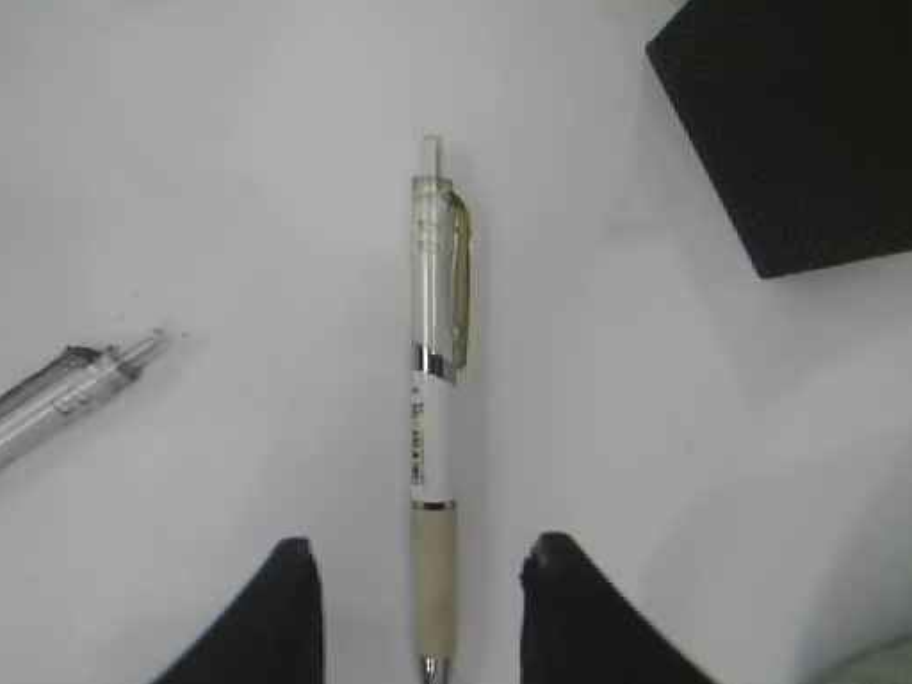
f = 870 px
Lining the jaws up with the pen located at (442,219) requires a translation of 0.8 cm right and 1.7 cm up.
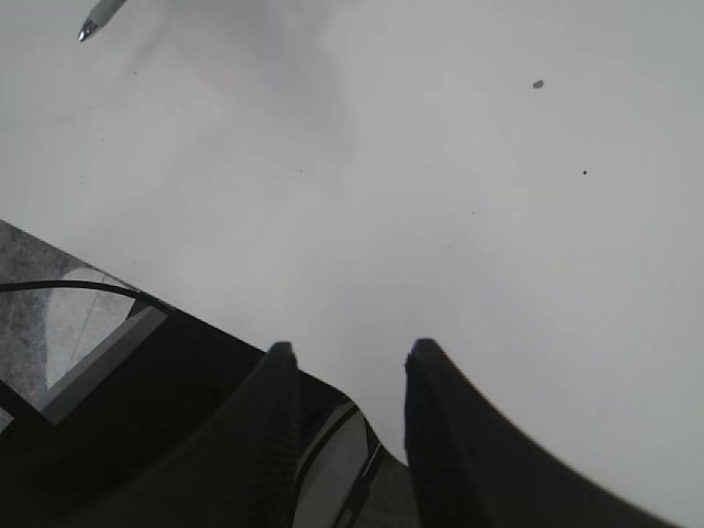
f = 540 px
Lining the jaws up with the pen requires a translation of 17.7 cm left and 5.3 cm up.
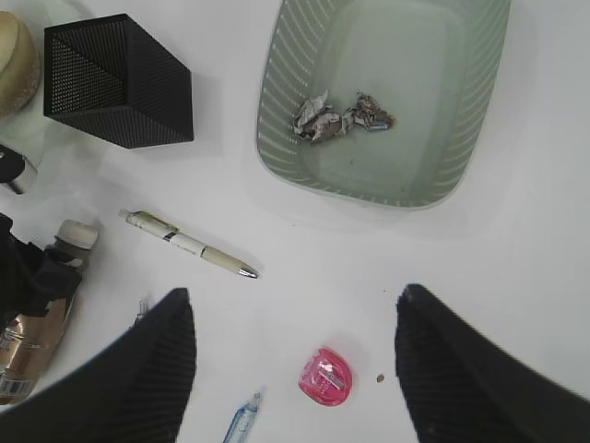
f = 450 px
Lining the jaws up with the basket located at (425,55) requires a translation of 12.2 cm right and 2.7 cm up.
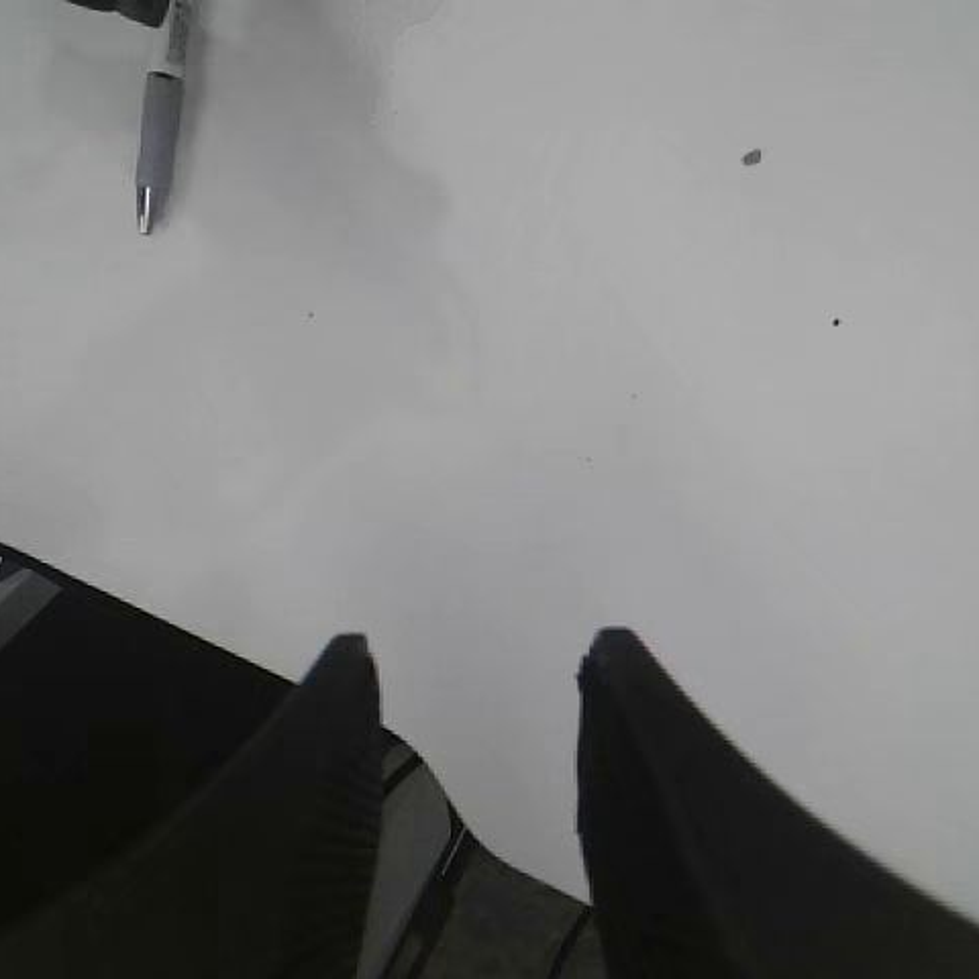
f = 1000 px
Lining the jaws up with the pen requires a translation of 10.3 cm left and 4.2 cm up.
